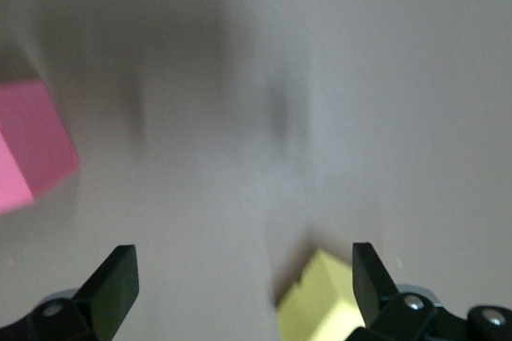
Q: What lateral offset do the fingertips have to make up to be aligned with the yellow block at [319, 313]? Use millimetres.
A: Right: 41 mm
Q: From the wrist camera's point of view, how high or low is the yellow block at [319, 313] relative to the gripper's aim? Use millimetres.
A: Down: 63 mm
Q: How far is the yellow block at [319, 313] in front of your fingers, counting only the gripper's forward direction? Use millimetres.
A: ~49 mm
